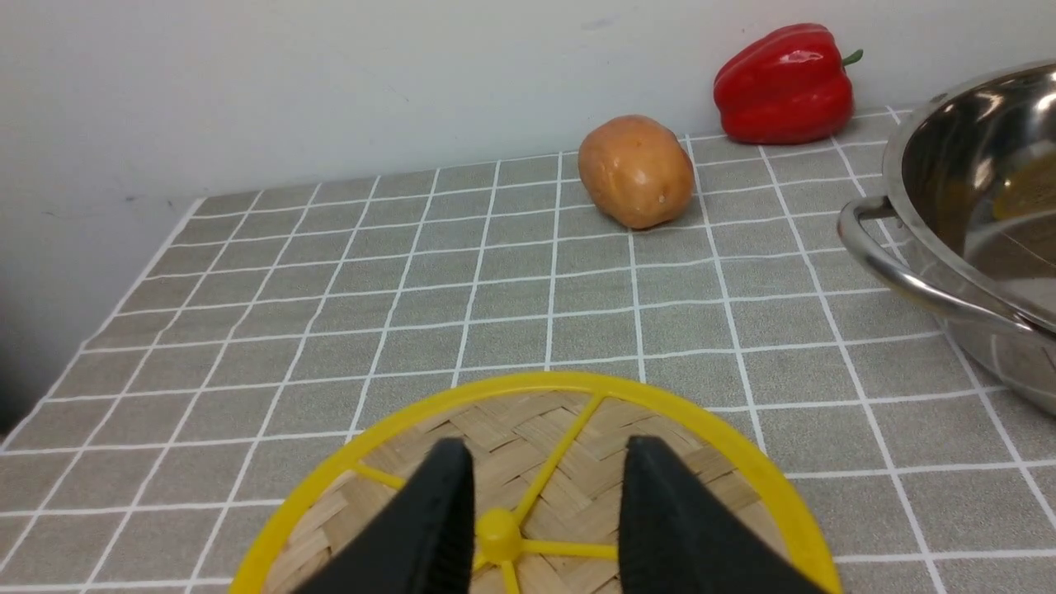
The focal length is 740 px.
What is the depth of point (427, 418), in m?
0.333
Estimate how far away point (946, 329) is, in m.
0.348
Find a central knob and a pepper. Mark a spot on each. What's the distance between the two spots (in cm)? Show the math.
Central knob: pixel (497, 525), depth ~ 25.1 cm
Pepper: pixel (782, 83), depth ~ 47.3 cm
Offset across the image ~ 27.4 cm
Depth offset = 47.3 - 25.1 = 22.2 cm
Distance = sqrt(offset across the image**2 + depth offset**2) = sqrt(27.4**2 + 22.2**2) = 35.3 cm
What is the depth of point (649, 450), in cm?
10.9
